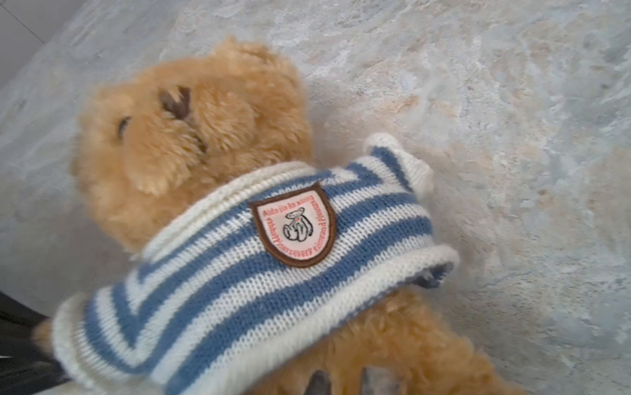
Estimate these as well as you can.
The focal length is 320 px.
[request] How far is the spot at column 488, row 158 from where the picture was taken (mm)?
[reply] It's 215 mm away.
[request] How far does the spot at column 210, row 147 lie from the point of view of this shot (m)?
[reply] Roughly 0.157 m.
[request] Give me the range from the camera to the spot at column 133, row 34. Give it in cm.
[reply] About 44.8 cm.
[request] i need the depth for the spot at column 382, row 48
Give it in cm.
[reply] The spot at column 382, row 48 sits about 29.7 cm away.
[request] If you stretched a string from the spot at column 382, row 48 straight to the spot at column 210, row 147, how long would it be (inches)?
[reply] About 8.2 in.
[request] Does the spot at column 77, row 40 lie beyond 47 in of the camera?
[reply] no
